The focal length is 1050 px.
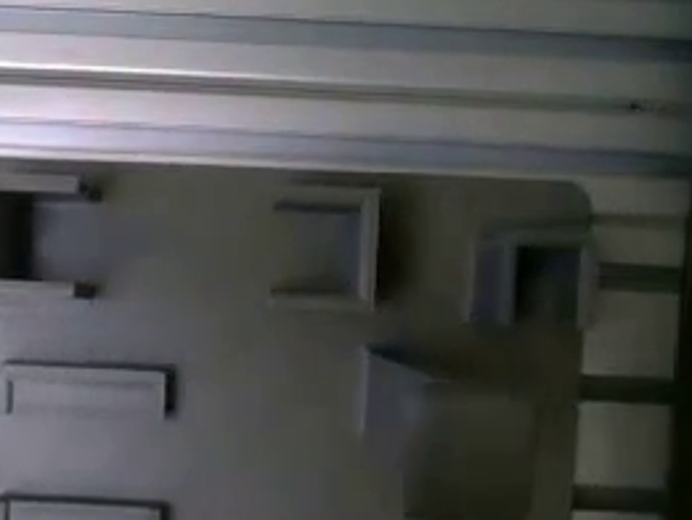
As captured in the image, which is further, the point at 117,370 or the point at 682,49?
the point at 682,49

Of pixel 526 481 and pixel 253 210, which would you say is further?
pixel 253 210

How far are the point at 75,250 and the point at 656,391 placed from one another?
210 millimetres

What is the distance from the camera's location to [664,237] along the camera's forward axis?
38.5 centimetres

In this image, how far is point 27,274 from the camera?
35.5 cm

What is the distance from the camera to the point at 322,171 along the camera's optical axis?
369 mm

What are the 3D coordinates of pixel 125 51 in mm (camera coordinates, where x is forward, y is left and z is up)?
(367, 77, 72)

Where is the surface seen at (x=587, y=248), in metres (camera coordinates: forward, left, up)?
(0.336, -0.073, 0.003)

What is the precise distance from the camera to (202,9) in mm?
370

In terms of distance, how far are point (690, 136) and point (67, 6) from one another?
8.72 inches

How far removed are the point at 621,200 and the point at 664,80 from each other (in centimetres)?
4.3

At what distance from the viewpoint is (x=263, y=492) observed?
36.2 cm

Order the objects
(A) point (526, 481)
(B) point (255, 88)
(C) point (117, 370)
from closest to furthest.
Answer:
(A) point (526, 481) < (C) point (117, 370) < (B) point (255, 88)

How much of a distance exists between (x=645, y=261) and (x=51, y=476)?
22.1 centimetres

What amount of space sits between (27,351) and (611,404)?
20.6 centimetres

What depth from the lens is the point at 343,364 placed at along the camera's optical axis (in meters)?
0.366

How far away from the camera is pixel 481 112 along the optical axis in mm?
379

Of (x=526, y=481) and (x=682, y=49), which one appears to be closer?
(x=526, y=481)

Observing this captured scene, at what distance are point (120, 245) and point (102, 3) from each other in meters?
0.085

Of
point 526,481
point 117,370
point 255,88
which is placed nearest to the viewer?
point 526,481

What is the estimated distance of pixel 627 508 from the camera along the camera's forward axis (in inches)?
15.04

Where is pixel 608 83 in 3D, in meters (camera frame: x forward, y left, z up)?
(0.383, -0.090, 0.060)

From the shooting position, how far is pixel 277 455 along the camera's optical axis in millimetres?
363
